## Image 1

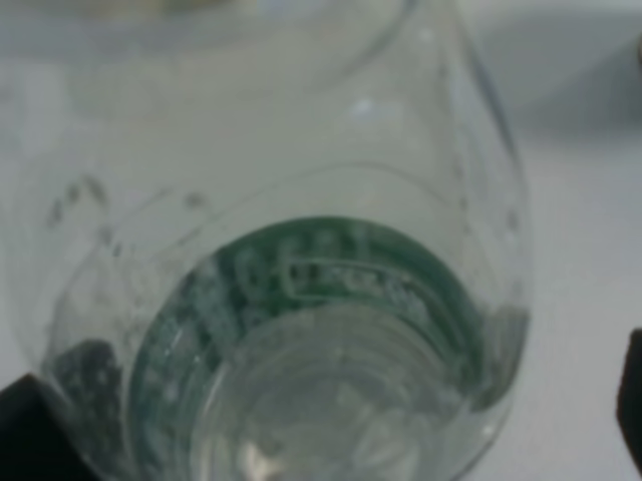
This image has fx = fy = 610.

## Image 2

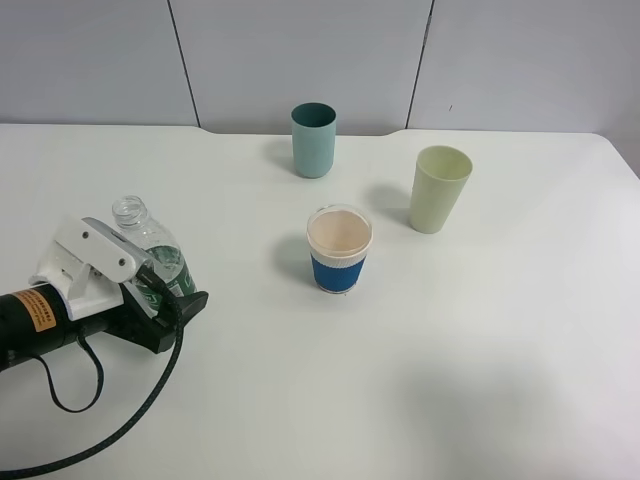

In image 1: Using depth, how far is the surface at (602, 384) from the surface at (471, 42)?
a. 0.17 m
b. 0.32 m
a.
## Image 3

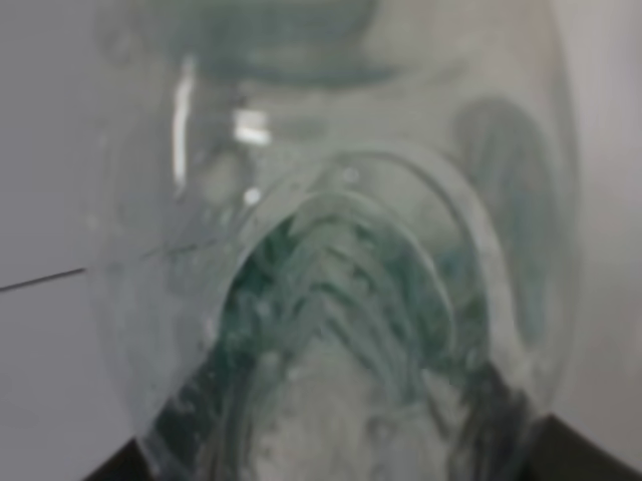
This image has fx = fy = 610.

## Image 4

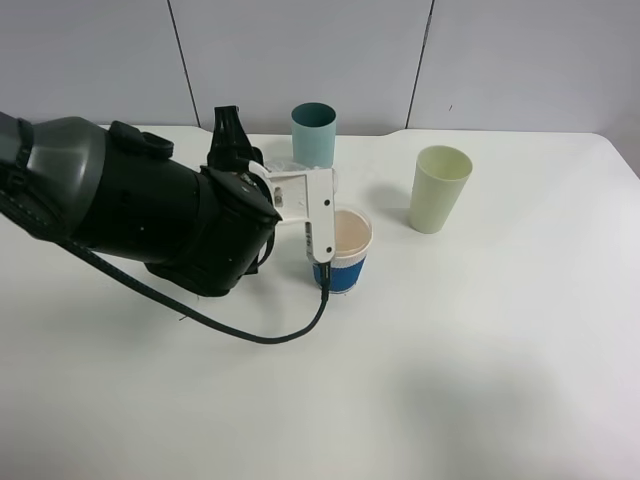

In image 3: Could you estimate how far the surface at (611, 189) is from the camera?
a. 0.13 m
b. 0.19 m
b.
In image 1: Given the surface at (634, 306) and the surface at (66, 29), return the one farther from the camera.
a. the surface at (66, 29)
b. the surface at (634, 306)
a.
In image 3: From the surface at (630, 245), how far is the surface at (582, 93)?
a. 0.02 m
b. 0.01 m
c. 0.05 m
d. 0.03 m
c.
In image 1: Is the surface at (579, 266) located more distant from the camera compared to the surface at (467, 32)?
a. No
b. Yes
a.
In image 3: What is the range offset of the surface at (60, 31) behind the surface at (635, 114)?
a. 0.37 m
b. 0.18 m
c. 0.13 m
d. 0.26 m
b.
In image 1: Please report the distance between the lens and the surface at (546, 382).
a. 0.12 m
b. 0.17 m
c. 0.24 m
b.
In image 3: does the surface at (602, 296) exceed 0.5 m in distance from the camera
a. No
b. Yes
a.
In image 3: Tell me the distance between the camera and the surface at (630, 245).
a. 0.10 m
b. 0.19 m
b.
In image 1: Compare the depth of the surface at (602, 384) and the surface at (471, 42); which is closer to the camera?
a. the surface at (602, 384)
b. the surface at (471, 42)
a.
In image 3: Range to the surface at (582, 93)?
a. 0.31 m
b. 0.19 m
b.
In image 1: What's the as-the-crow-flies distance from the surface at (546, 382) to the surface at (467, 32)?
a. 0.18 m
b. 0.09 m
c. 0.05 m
a.
